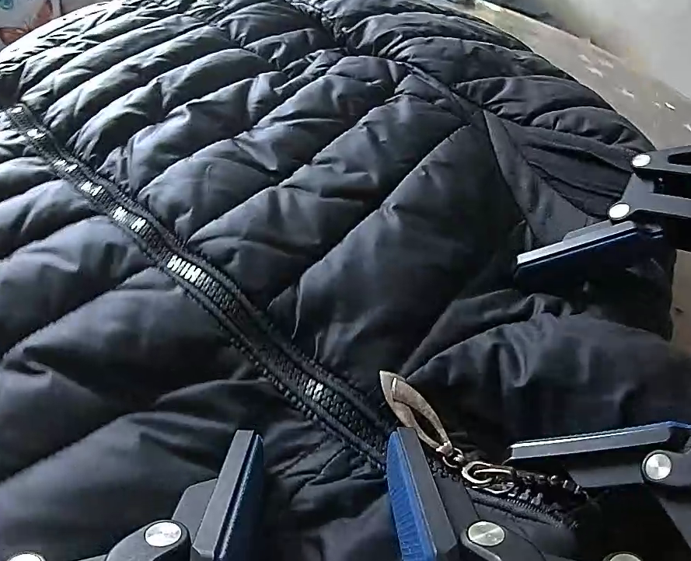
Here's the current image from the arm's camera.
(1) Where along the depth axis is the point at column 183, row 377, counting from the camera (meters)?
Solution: 0.12
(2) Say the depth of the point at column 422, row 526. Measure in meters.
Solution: 0.08
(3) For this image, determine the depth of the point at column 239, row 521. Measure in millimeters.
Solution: 81
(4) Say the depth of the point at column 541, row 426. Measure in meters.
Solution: 0.12
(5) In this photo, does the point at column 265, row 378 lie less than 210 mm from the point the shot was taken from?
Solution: yes
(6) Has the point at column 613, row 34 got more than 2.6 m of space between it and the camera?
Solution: no
